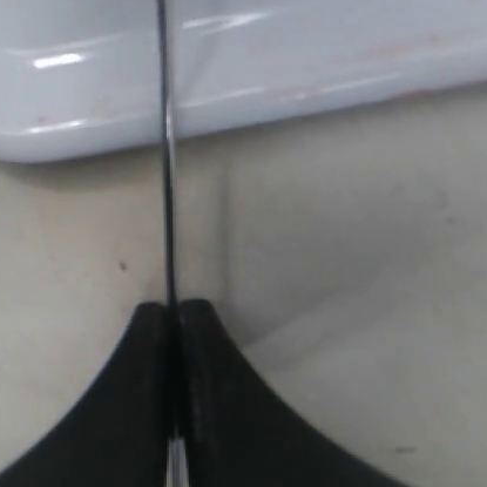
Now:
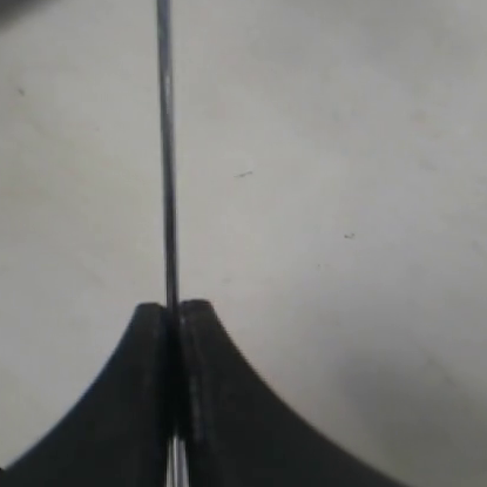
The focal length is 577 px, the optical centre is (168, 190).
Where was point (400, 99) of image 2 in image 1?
out of view
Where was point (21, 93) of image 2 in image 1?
[123, 271]
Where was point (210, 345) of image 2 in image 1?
on the gripper
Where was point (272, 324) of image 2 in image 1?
out of view
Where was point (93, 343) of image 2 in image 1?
out of view
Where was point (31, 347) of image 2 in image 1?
out of view
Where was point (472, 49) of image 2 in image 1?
out of view
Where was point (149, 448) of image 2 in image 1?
on the gripper
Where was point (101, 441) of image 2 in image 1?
on the gripper
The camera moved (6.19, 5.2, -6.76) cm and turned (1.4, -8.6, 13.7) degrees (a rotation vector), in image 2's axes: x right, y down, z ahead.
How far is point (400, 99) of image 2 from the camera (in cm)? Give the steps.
Match in image 1: out of view, so can't triangulate
Depth by eye ≈ 17.5 cm
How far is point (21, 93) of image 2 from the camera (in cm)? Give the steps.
Match in image 1: (123, 271)
Lens distortion: small
Without the rotation = (123, 271) rotated by (-1.4, 8.6, -13.7) degrees = (231, 284)
Disparity in x = 231 - 21 = 210 px
Pixels from centre = 231 - 168 = 63 px
Depth = (focal length × move right - pixels from centre × move ahead) / disparity = (577 × 6.19 - 63 × (-6.76)) / 210 = (3571.63 - (-425.88)) / 210 = 3997.51 / 210 = 19.0 cm
